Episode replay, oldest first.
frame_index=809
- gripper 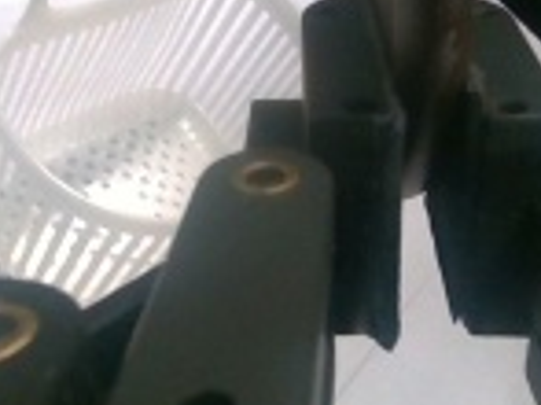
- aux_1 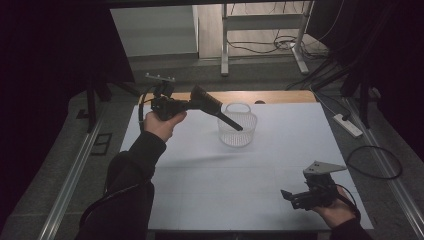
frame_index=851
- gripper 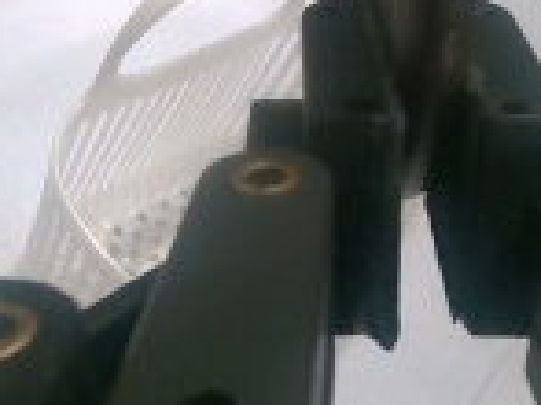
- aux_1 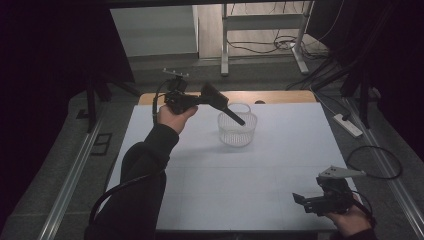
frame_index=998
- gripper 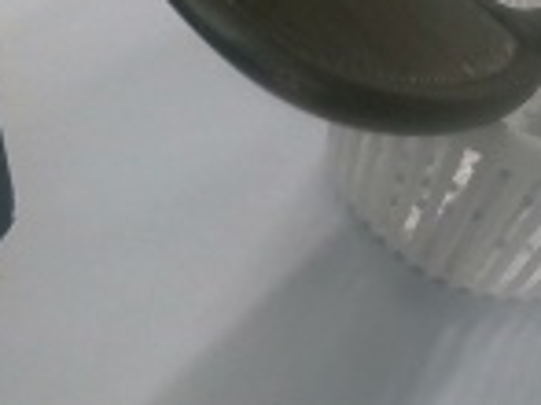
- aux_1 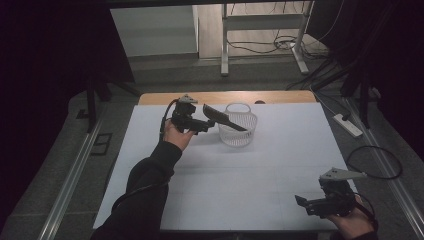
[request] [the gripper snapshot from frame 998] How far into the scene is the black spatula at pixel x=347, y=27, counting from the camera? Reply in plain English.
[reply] Along the camera's viewing axis, the black spatula at pixel x=347, y=27 is 11.8 centimeters out.
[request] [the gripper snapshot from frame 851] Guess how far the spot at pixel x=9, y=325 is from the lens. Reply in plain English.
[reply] The distance from the camera to the spot at pixel x=9, y=325 is 6.7 centimeters.
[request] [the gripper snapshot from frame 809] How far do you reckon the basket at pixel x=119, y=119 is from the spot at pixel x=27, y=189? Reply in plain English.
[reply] The segment joining the basket at pixel x=119, y=119 and the spot at pixel x=27, y=189 has a length of 11.8 centimeters.
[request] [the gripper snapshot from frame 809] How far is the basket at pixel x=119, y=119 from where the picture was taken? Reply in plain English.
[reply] The estimated depth of the basket at pixel x=119, y=119 from the camera is 37.5 centimeters.
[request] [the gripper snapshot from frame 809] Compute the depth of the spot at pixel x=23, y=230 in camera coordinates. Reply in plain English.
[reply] Judging by eye, the spot at pixel x=23, y=230 is 28.3 centimeters from the camera.
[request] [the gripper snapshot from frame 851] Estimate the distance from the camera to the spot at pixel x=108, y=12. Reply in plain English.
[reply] The spot at pixel x=108, y=12 sits 37.6 centimeters from the camera.
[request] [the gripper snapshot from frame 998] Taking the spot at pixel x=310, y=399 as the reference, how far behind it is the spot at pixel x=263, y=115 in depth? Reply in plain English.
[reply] The front-to-back separation from the spot at pixel x=310, y=399 back to the spot at pixel x=263, y=115 is 4.1 centimeters.
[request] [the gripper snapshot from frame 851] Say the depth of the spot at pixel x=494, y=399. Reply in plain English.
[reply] Measured from the camera, the spot at pixel x=494, y=399 is 35.8 centimeters away.
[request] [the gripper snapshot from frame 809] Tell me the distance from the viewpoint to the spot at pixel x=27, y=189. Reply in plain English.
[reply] Measured from the camera, the spot at pixel x=27, y=189 is 26.2 centimeters away.
